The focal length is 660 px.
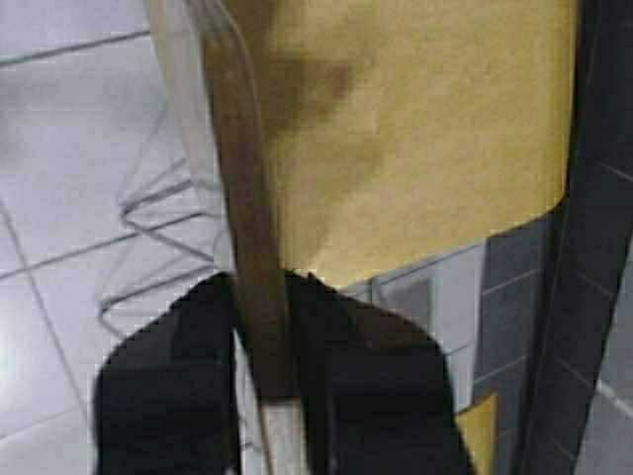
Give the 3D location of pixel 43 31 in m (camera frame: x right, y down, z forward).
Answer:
(-0.335, -0.276, 0.797)

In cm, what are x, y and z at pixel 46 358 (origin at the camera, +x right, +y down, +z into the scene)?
(-41.8, 15.6, 101.0)

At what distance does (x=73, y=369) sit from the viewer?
1.040m

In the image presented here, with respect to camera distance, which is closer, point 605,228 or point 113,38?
point 113,38

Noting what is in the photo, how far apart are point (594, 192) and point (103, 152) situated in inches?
32.20

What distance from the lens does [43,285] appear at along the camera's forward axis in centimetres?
95.1

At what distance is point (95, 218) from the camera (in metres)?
0.939

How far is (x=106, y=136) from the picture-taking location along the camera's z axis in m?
0.893

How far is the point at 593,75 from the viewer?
1080 millimetres

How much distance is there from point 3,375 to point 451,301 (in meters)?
0.865

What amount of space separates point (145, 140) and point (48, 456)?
571 millimetres

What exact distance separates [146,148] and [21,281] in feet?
0.854

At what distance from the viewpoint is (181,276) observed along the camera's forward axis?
105.0cm

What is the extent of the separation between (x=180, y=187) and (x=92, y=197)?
0.125 m

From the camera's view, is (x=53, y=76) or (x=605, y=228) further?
(x=605, y=228)

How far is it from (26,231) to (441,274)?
791mm

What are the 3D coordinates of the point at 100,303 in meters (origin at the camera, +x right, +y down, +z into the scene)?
(-0.336, 0.070, 1.009)

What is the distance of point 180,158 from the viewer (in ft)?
3.158

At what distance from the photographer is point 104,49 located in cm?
83.9

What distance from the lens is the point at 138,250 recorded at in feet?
3.266
